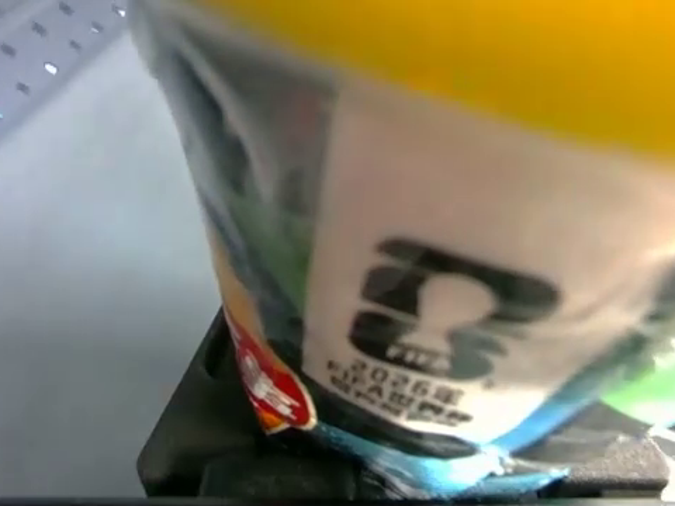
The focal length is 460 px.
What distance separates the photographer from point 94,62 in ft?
1.04

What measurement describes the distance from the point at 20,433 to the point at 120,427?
3.8 centimetres

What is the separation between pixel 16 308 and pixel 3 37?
0.494 feet

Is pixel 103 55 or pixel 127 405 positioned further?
pixel 103 55

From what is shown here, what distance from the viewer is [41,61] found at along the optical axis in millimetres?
278

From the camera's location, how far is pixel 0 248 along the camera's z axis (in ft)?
0.74

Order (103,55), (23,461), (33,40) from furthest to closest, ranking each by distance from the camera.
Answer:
(103,55) > (33,40) > (23,461)

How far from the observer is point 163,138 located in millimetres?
285

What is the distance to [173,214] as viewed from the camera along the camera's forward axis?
0.832 feet

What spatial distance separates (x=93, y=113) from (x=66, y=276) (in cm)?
12.0

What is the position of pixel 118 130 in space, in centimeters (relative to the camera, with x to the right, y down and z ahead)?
(-13.4, -7.5, 28.4)

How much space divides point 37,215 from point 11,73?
8.8cm

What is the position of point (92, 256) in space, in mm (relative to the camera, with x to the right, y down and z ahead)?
(-123, 2, 231)

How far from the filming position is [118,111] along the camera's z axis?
0.29 metres

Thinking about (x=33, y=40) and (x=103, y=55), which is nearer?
(x=33, y=40)

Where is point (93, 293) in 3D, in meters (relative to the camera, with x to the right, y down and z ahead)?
(-0.117, 0.019, 0.220)

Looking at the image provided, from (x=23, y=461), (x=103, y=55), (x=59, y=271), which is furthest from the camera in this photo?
(x=103, y=55)

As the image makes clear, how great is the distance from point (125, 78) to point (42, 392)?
0.701ft

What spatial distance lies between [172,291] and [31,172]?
112 millimetres

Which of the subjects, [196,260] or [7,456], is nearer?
[7,456]

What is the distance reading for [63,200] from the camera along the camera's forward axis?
0.813ft

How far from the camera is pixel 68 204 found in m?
0.25

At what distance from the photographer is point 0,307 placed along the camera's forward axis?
0.21 metres
